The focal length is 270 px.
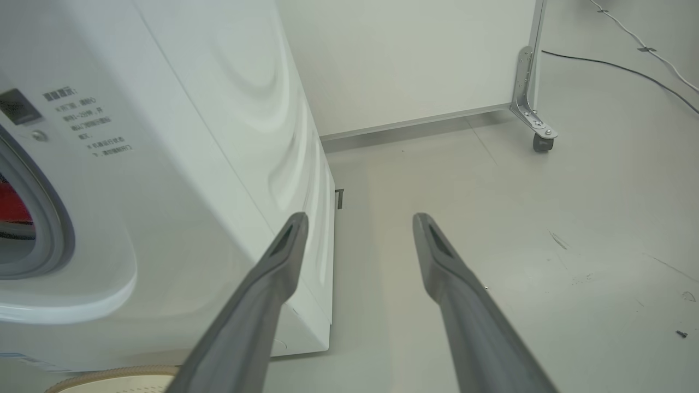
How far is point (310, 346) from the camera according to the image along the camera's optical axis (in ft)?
1.387

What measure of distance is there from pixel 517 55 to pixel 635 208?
0.470 m

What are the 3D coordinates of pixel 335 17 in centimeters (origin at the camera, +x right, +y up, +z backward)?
(-2.4, 47.2, -64.0)

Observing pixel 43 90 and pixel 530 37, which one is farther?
pixel 530 37

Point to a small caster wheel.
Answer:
(543,142)

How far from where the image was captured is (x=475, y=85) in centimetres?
75.0

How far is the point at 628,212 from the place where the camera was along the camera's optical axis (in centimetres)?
52.0

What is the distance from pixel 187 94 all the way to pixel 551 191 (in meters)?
0.727

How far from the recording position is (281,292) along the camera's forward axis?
82 mm

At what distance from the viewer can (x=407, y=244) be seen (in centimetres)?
60.0

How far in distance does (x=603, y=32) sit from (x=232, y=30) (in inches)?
77.76

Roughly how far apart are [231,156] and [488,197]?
0.602 metres

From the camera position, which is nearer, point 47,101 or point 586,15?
point 47,101

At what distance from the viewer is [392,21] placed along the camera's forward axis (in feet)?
2.125

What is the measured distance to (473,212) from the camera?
0.622m

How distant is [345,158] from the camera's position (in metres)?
0.933

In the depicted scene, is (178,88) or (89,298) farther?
(89,298)

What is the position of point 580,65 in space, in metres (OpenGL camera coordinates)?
(0.970, 0.607, -1.053)
